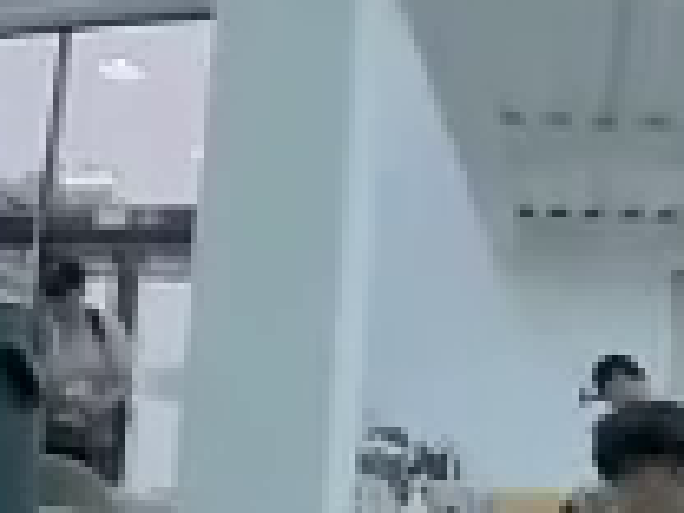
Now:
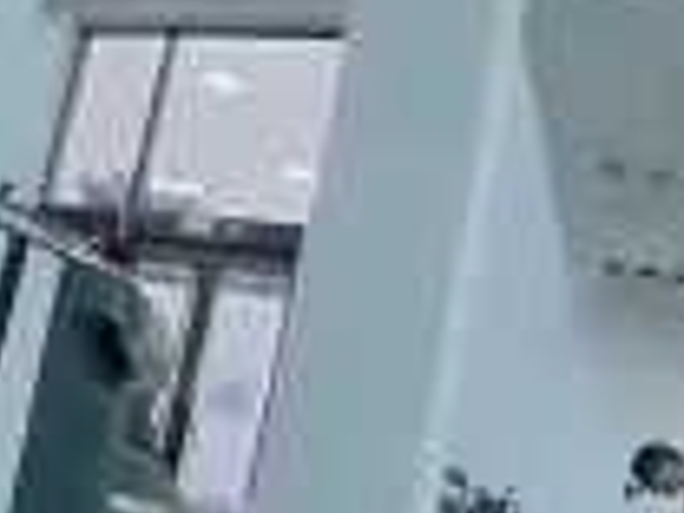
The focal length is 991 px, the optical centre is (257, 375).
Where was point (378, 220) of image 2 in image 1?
[262, 210]
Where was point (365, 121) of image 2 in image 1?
[241, 113]
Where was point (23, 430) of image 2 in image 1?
out of view
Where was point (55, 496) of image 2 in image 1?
out of view
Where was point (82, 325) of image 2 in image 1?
out of view
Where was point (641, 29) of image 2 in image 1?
out of view
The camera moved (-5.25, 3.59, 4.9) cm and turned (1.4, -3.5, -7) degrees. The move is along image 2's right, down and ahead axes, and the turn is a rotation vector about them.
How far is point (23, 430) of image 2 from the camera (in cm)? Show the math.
Match in image 1: out of view, so can't triangulate
Estimated depth ≈ 124.1 cm
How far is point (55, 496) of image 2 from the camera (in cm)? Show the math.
Match in image 1: out of view, so can't triangulate
Estimated depth ≈ 131.4 cm
